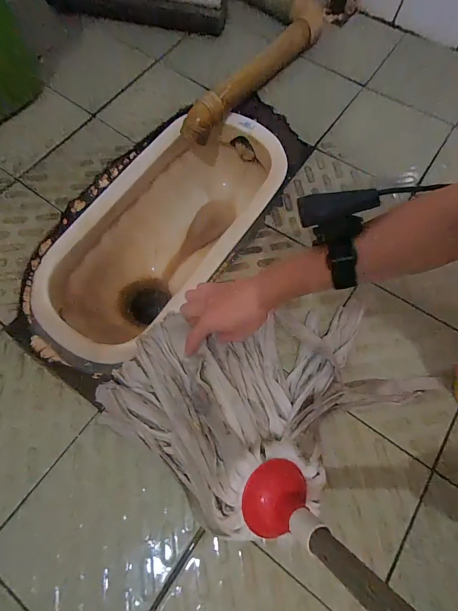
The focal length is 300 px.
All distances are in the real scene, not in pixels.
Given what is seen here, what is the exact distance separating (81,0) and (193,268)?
1.911 feet

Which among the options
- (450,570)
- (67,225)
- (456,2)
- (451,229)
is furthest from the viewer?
(456,2)

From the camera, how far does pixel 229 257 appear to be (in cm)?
50.6

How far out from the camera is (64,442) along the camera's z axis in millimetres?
399

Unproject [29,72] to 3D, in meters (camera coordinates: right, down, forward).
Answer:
(-0.375, -0.437, 0.568)

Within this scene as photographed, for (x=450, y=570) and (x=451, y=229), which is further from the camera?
(x=450, y=570)

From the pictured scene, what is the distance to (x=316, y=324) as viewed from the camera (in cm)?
44.9

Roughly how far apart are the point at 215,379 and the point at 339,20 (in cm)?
81.0

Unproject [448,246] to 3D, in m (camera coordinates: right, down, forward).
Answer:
(0.192, -0.052, 0.266)

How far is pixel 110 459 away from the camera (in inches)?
15.36

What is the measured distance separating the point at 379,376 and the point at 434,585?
9.16 inches

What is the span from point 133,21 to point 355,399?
0.844 m

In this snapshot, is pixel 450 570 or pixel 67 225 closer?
pixel 450 570

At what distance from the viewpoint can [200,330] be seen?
1.225 ft

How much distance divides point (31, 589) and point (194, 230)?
0.642m

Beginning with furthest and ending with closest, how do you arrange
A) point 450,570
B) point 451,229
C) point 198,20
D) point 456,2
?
point 456,2 → point 198,20 → point 450,570 → point 451,229

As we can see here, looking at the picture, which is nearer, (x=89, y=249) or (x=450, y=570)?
(x=450, y=570)

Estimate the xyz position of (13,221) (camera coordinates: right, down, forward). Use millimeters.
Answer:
(-366, -143, 514)

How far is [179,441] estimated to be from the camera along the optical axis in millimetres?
373

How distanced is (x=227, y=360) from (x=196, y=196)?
1.492 feet

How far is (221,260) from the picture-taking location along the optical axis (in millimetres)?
517

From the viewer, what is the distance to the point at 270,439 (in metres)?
0.372

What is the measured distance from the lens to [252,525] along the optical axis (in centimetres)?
32.8
